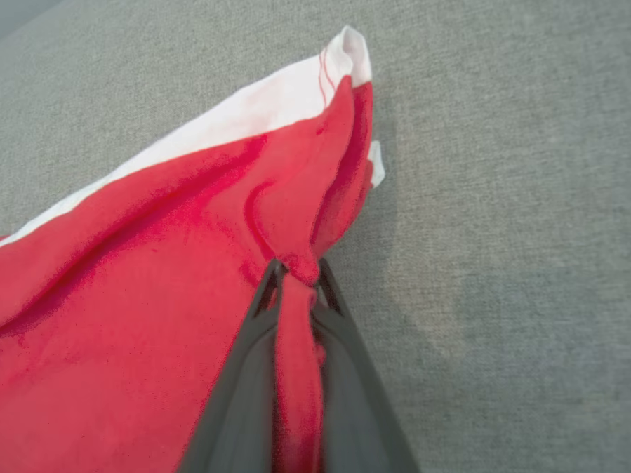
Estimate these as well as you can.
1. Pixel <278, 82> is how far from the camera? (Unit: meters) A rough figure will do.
About 0.15 m
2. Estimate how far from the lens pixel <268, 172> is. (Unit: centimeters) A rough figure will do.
About 14 cm
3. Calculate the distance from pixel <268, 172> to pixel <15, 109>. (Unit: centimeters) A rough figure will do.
About 24 cm
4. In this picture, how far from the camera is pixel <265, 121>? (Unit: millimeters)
About 150 mm
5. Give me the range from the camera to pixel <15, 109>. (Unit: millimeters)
About 238 mm
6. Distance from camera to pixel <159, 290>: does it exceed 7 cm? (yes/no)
Yes
